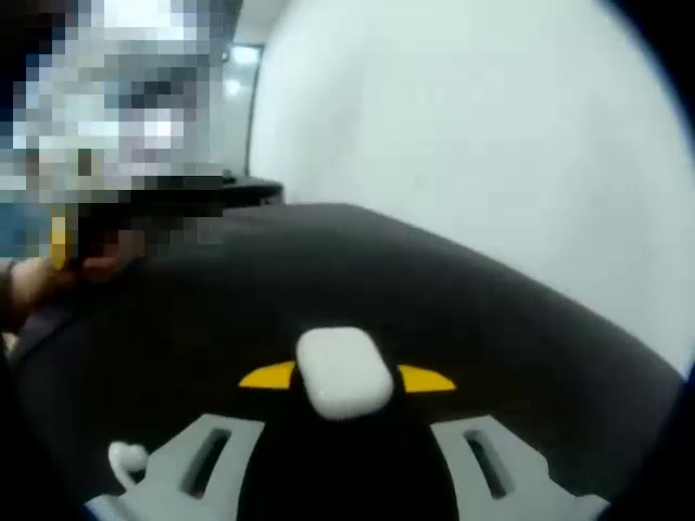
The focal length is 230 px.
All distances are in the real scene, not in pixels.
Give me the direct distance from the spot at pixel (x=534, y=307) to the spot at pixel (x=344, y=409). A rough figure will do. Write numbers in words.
two hundred forty-two millimetres

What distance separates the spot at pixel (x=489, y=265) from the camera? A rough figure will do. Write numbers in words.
three hundred five millimetres

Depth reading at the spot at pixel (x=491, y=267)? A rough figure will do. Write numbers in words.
two hundred ninety-six millimetres

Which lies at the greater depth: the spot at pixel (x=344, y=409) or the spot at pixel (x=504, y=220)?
the spot at pixel (x=504, y=220)

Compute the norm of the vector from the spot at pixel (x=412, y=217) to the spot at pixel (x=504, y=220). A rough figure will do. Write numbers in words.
two hundred seventeen millimetres

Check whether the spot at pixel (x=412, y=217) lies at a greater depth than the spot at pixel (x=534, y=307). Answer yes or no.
yes

